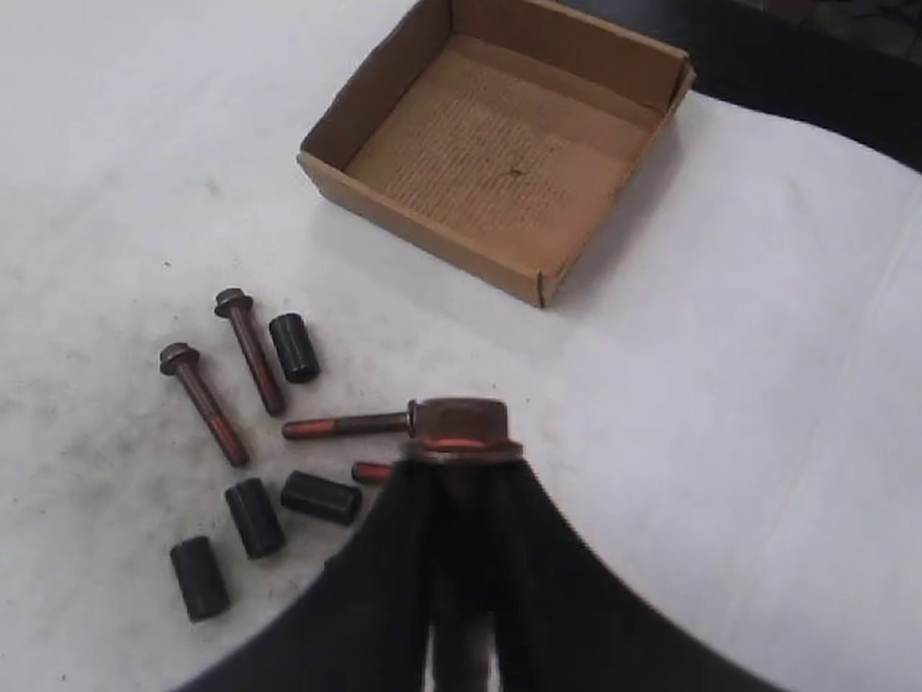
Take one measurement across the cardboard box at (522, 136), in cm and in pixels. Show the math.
Actual size ≈ 15.7 cm
Endpoints: (382, 43), (614, 197)
Apparent size = √((614 - 382)² + (197 - 43)²) = 278 px
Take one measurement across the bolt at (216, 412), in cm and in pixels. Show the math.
Actual size ≈ 6.8 cm
Endpoints: (167, 346), (245, 450)
Apparent size = √((245 - 167)² + (450 - 346)²) = 130 px
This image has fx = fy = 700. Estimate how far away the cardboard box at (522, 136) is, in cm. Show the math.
Distance = focal length · actual size / apparent size = 700 · 15.7 / 278 = 39.5 cm
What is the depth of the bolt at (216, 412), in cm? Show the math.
Distance = focal length · actual size / apparent size = 700 · 6.8 / 130 = 36.6 cm
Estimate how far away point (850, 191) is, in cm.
37.6
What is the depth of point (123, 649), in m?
0.324
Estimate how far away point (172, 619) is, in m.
0.327
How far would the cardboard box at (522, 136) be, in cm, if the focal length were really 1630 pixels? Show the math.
Distance = focal length · actual size / apparent size = 1630 · 15.7 / 278 = 92.1 cm
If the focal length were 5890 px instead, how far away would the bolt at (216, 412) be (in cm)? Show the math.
Distance = focal length · actual size / apparent size = 5890 · 6.8 / 130 = 308.1 cm
